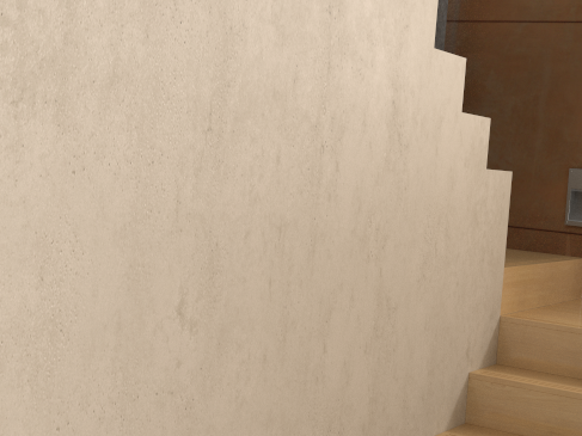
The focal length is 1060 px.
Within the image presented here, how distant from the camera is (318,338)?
285 centimetres

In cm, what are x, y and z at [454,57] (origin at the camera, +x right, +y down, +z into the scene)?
(53, -52, 340)

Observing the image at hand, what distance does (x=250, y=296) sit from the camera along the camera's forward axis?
8.42 ft

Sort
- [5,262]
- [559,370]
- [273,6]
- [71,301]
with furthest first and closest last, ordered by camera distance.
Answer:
[559,370]
[273,6]
[71,301]
[5,262]

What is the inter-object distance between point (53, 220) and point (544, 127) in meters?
3.33

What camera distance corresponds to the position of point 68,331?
2.07 meters

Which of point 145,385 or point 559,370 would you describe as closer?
point 145,385

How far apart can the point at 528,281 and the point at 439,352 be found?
2.67ft

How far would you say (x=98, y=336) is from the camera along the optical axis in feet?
7.02

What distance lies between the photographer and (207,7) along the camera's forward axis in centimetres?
231

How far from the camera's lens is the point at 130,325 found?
2.22 meters

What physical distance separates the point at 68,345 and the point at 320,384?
0.98 metres

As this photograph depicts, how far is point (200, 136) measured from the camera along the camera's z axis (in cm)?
234

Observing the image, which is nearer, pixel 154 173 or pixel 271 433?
pixel 154 173

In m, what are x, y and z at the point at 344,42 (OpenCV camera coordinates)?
(0.14, -0.47, 2.81)

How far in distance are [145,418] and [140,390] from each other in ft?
0.22

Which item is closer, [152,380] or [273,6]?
[152,380]

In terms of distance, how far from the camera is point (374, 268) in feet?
10.1

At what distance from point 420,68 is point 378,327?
79 centimetres

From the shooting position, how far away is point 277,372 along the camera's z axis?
270cm

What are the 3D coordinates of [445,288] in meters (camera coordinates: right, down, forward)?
(0.51, 0.23, 3.51)

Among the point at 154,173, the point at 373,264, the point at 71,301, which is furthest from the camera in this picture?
the point at 373,264

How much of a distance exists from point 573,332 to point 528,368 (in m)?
0.22
